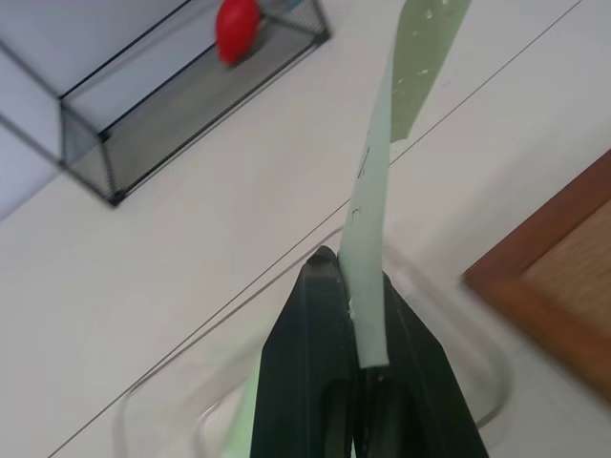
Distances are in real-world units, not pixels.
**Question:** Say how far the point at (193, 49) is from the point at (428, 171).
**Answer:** around 40.5 centimetres

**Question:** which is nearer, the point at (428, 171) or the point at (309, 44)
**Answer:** the point at (428, 171)

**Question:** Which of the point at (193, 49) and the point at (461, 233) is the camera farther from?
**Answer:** the point at (193, 49)

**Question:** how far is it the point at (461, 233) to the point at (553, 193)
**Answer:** around 5.1 centimetres

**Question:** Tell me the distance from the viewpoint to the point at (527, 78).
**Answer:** around 25.4 centimetres

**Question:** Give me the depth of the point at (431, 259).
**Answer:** around 20.7 centimetres

